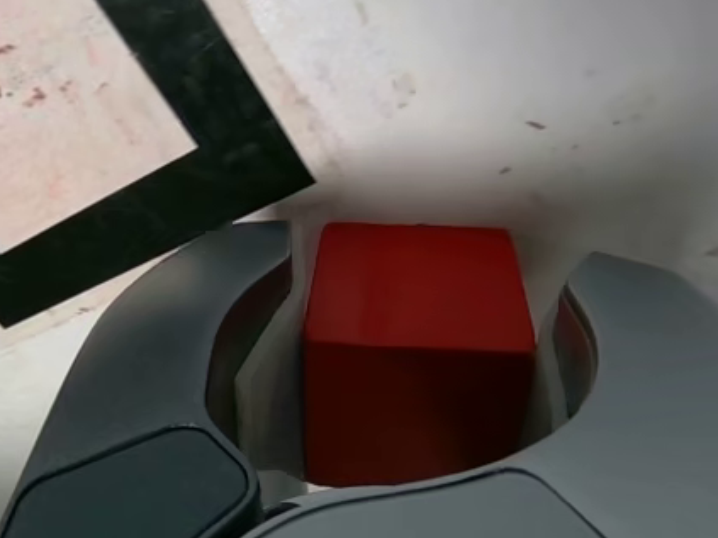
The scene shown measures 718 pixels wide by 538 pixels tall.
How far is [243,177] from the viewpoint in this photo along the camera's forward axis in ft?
0.458

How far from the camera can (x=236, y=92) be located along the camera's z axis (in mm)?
129

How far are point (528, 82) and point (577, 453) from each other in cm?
7.8

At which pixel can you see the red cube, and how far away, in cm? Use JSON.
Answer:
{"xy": [418, 350], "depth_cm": 11.2}

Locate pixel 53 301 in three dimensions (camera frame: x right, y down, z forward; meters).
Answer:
(-0.078, 0.008, 0.162)

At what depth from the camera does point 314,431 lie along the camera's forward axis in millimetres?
121

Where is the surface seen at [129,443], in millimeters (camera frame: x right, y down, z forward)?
(-26, 20, 72)

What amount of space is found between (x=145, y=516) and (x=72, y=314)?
11.4 centimetres

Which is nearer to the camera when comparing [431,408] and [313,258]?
[431,408]

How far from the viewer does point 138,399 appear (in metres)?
0.078

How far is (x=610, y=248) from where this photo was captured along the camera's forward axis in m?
0.146

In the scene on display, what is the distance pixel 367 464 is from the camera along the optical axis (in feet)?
0.406

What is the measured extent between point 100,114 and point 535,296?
102 mm

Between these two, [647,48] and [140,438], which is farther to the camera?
[647,48]

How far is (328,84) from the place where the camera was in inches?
5.01

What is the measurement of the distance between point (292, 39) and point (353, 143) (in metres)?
0.023

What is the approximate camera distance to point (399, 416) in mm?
118
